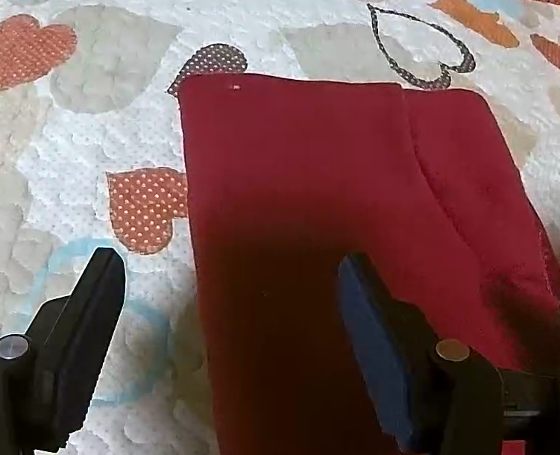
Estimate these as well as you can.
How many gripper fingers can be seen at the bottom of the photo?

There are two gripper fingers.

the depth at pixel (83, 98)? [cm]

Approximately 29.7 centimetres

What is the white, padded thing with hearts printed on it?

A quilted bed cover

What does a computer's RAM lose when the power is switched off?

The data stored in it

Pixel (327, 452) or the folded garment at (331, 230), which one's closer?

Pixel (327, 452)

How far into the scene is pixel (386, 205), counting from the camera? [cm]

Approximately 21.6 centimetres

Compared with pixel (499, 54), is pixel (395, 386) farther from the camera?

No

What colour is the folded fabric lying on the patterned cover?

The folded fabric is dark red.

